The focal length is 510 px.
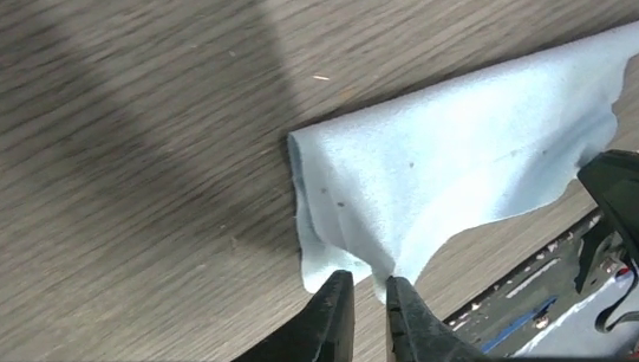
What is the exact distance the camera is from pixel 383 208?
0.144m

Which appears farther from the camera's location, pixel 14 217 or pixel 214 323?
pixel 214 323

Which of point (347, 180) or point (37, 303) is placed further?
point (347, 180)

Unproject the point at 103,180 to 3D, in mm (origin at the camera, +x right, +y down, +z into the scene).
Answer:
(-40, 0, 101)

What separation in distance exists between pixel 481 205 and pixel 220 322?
0.096 m

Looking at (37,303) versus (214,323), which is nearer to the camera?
(37,303)

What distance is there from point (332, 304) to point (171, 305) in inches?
1.78

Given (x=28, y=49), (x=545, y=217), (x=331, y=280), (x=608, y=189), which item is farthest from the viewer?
(x=545, y=217)

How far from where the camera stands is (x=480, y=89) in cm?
13.6

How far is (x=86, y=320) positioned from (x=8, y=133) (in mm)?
50

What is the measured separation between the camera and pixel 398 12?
113mm

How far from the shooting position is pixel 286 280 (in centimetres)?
15.0

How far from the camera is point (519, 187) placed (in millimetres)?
181

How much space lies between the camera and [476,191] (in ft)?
0.556

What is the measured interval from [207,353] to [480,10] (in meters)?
0.120

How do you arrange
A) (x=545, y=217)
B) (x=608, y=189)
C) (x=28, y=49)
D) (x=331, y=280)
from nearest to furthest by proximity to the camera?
(x=28, y=49)
(x=331, y=280)
(x=608, y=189)
(x=545, y=217)

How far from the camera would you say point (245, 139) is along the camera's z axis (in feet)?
0.366

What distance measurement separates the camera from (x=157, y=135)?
101 mm

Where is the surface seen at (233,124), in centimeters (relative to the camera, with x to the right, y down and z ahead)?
(-1.7, -1.1, 10.8)

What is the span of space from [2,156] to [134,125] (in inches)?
0.82

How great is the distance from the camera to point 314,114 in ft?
0.386

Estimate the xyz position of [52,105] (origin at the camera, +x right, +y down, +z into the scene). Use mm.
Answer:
(-43, -12, 88)

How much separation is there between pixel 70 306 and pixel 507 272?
195mm
